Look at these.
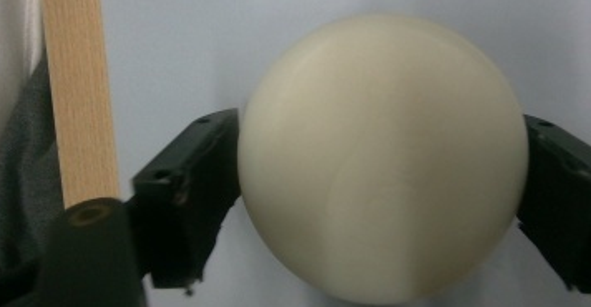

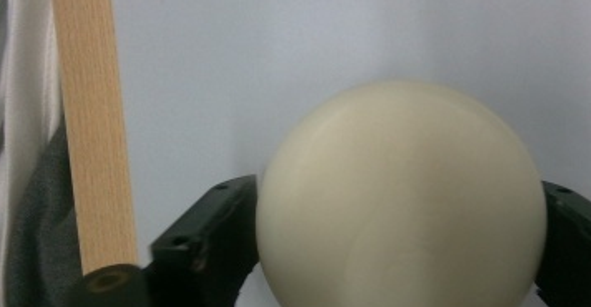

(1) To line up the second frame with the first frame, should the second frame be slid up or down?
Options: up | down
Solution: up
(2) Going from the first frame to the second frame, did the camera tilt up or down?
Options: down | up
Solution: up
